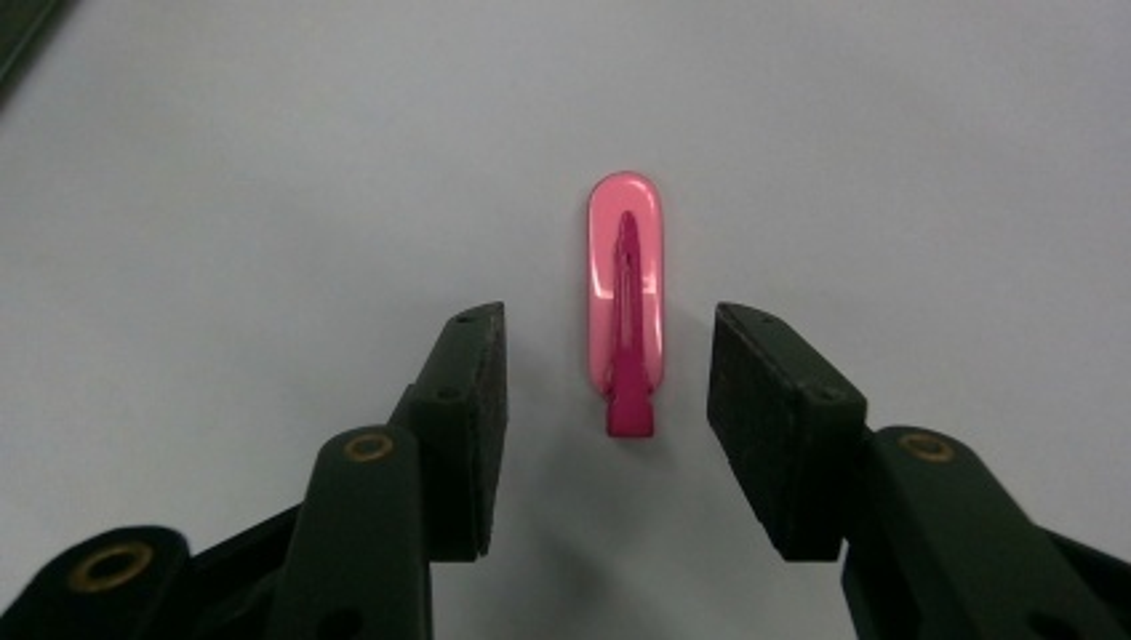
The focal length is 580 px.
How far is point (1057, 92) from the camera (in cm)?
12.1
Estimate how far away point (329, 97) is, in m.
0.122
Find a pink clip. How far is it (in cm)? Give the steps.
Location: (625, 222)
Edge pixels: (626, 174), (626, 436)
Span in pixels = 436 - 174 = 262 px
True span ≈ 5.1 cm
Distance from the camera = focal length * true span / span in pixels = 580 * 5.1 / 262 = 11.3 cm
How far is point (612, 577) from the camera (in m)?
0.117
